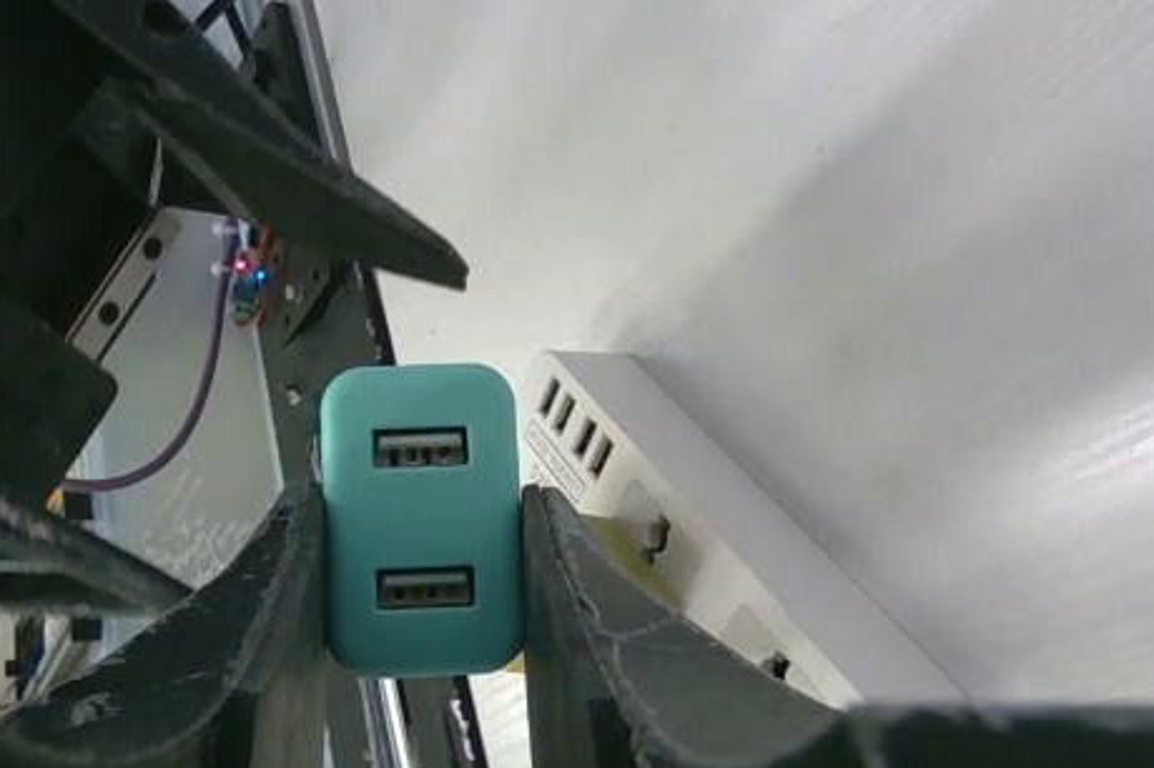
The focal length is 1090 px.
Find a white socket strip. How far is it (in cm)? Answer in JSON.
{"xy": [613, 442], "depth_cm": 30.5}
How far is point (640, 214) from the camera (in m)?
0.35
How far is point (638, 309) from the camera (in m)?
0.34
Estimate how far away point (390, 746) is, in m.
0.46
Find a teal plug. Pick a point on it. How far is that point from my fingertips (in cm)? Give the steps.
Where the fingertips would meet: at (429, 505), depth ≈ 15.0 cm
Teal plug: at (420, 455), depth ≈ 14.0 cm
Forward = object depth - fingertip depth = 14.0 - 15.0 = -1.0 cm
Right of the fingertips ≈ -0.1 cm
Down from the fingertips ≈ -0.7 cm
Distance = √(forward² + right² + down²) = √((-1.0)² + (-0.1)² + (-0.7)²) = 1.2 cm
